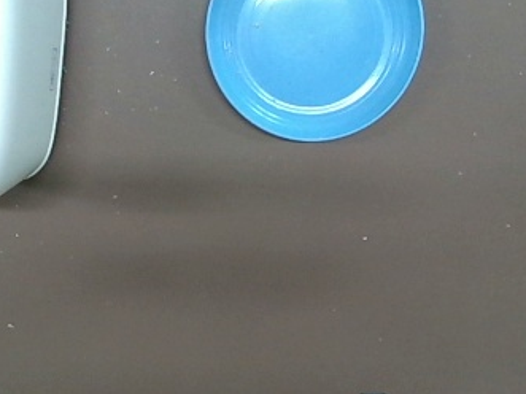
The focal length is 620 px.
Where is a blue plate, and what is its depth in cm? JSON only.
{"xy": [317, 18], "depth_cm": 57.2}
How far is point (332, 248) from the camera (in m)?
0.63
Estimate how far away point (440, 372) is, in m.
0.67
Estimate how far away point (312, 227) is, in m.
0.63
